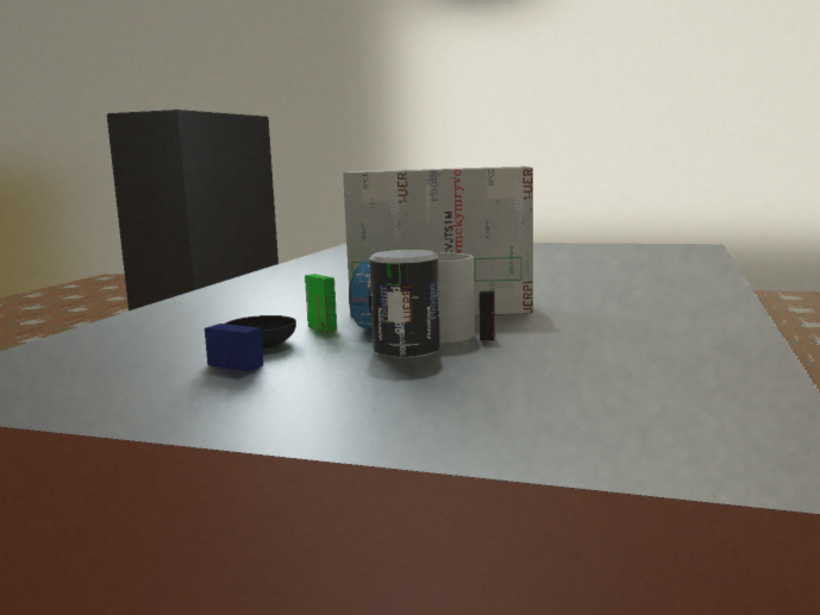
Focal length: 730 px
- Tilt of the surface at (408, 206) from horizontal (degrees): 90°
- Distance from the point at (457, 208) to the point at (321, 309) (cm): 22 cm
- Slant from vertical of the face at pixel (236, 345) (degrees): 0°
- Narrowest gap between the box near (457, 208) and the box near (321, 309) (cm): 5 cm
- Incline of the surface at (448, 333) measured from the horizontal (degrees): 89°
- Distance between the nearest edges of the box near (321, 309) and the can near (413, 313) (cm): 10 cm
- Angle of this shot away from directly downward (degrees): 78°
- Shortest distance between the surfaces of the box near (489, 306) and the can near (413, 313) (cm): 6 cm
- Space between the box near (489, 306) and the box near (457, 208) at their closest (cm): 13 cm
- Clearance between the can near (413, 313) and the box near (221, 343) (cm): 12 cm
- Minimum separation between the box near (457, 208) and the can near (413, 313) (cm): 14 cm
